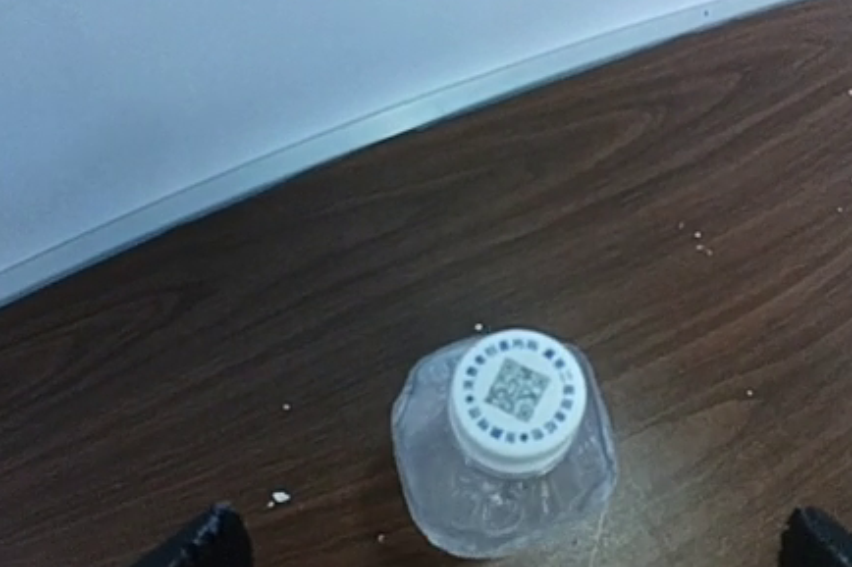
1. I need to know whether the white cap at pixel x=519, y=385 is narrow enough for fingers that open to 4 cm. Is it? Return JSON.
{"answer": true}
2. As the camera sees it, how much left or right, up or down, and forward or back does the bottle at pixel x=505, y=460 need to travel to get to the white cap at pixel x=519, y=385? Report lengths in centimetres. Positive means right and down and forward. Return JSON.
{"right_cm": 0.3, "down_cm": -1.6, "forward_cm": 0.3}
